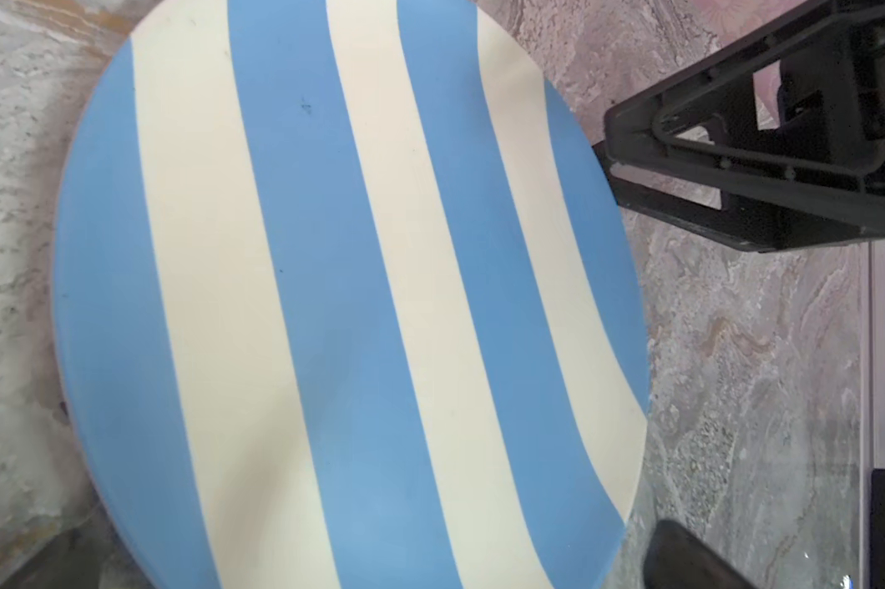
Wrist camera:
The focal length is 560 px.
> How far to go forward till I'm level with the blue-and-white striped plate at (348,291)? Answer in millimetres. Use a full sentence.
Measured along the approach axis, the fingertips are short of the blue-and-white striped plate by 72 mm.
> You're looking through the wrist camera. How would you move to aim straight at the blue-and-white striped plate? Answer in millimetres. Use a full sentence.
To point right at the blue-and-white striped plate, I need to shift 5 mm to the left and 3 mm up.
